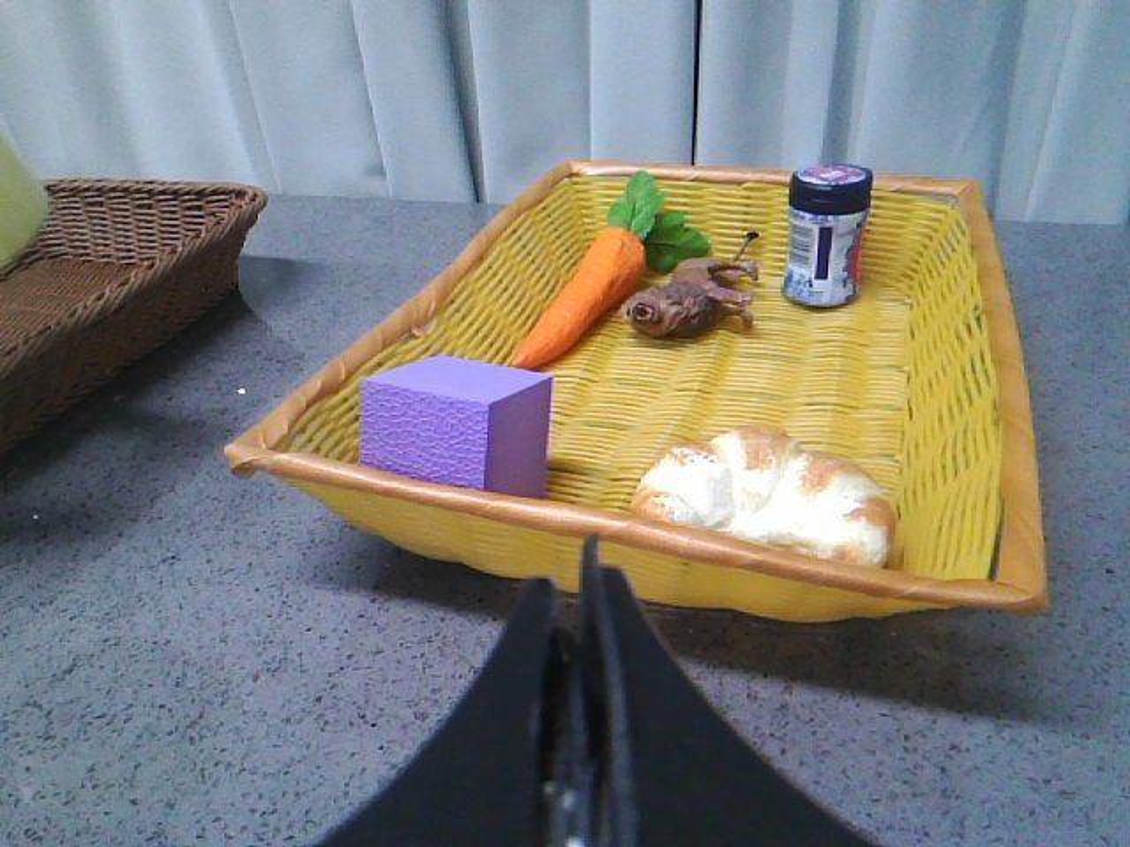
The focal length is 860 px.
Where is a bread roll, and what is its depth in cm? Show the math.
Position in the image: (763, 489)
Opposite edges: (658, 459), (894, 515)
Span in pixels = sqrt((894 - 658)^2 + (515 - 459)^2) = 243 px
Physical span: about 9.0 cm
Depth = focal length * physical span / span in pixels = 860 * 9.0 / 243 = 31.9 cm
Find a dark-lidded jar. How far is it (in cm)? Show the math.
Position in the image: (830, 194)
Opposite edges: (822, 306), (832, 164)
Span in pixels = sqrt((832 - 822)^2 + (306 - 164)^2) = 142 px
Physical span: about 8.6 cm
Depth = focal length * physical span / span in pixels = 860 * 8.6 / 142 = 52.1 cm
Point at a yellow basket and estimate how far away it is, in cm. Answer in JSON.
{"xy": [901, 380], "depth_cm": 47.7}
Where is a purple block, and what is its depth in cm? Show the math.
Position in the image: (445, 419)
Opposite edges: (361, 406), (545, 435)
Span in pixels = sqrt((545 - 361)^2 + (435 - 406)^2) = 186 px
Physical span: about 7.9 cm
Depth = focal length * physical span / span in pixels = 860 * 7.9 / 186 = 36.5 cm
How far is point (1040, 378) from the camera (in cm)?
48.8
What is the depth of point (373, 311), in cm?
61.9
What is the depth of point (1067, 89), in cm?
61.6
